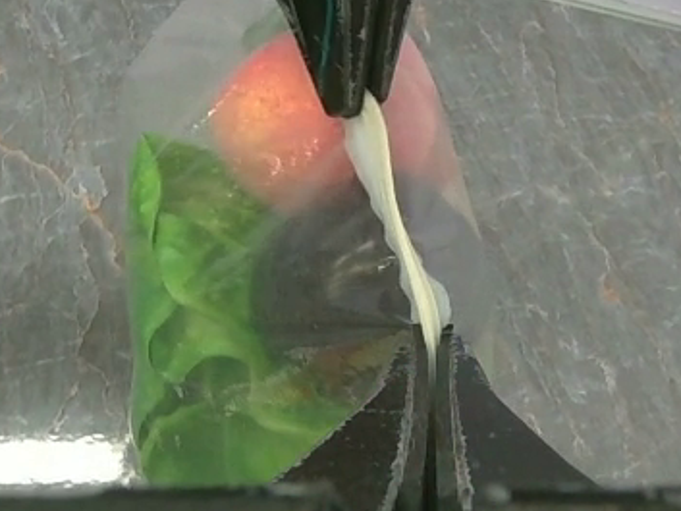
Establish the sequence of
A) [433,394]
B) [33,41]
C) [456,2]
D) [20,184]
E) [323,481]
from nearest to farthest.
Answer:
[323,481] < [433,394] < [20,184] < [33,41] < [456,2]

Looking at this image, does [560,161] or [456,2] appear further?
[456,2]

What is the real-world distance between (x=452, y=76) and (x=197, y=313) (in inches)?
14.74

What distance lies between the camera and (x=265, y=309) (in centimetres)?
19.4

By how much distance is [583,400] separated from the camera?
0.439 m

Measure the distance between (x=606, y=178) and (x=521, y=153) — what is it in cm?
6.8

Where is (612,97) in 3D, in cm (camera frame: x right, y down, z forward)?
(21.1, -12.3, 56.4)

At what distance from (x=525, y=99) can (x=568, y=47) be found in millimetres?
77

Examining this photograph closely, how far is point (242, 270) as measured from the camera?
7.85 inches

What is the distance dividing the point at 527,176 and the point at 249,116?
1.092ft

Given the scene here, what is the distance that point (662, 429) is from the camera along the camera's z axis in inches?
17.45

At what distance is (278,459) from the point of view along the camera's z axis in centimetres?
19.3

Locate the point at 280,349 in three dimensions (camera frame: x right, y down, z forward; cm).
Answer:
(-1.4, 2.3, 19.1)

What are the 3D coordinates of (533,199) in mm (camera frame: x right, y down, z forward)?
(130, -38, 497)

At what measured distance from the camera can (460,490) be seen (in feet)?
0.249

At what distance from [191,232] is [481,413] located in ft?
0.406

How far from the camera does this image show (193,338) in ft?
0.654

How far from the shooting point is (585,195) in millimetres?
511

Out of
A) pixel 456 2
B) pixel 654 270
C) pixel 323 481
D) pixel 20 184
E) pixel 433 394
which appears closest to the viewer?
pixel 323 481

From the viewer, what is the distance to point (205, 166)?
0.695 feet

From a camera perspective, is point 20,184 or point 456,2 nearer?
point 20,184

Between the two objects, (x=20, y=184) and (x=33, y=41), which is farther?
(x=33, y=41)

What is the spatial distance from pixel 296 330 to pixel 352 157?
4.5 cm
